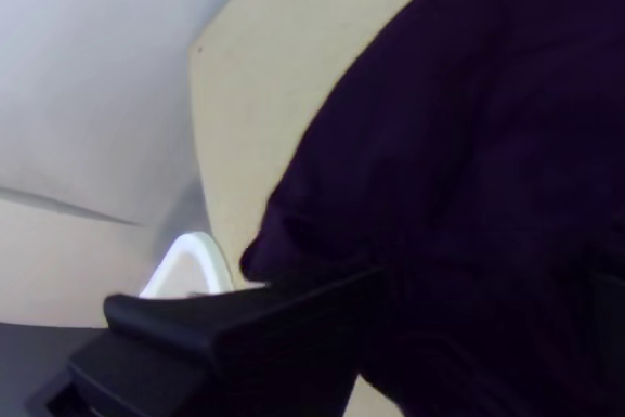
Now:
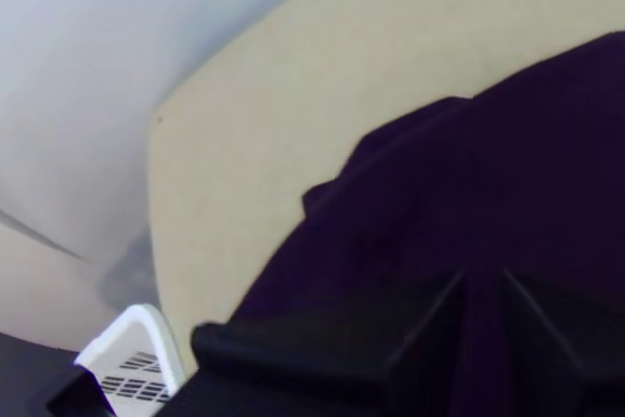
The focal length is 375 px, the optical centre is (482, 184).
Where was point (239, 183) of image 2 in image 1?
[292, 73]
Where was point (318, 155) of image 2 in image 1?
[379, 23]
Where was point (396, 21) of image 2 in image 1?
out of view
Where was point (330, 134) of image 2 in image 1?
[390, 2]
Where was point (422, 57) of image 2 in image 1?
out of view
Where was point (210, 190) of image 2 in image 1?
[260, 90]
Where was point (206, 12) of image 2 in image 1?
out of view
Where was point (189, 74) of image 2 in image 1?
[224, 0]
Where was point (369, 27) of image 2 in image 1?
out of view
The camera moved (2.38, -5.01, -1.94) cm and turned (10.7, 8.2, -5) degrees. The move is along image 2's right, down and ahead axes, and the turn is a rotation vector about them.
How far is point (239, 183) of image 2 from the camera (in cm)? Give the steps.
Match in image 1: (292, 73)
Lens distortion: too large to triangulate
Depth ≈ 25.4 cm
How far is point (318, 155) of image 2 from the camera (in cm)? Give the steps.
Match in image 1: (379, 23)
Lens distortion: too large to triangulate
Depth ≈ 25.1 cm
